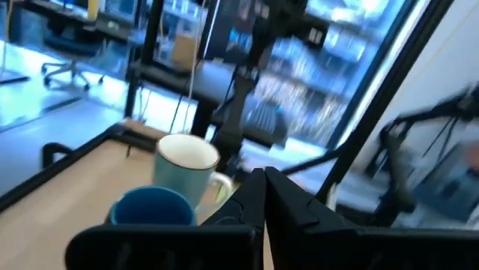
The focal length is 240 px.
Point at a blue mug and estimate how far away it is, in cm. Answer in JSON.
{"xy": [153, 208], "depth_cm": 30.0}
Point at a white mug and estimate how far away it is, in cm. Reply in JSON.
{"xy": [187, 159], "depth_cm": 35.0}
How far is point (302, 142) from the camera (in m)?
3.700
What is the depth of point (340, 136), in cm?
370.2
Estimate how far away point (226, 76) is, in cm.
145.1
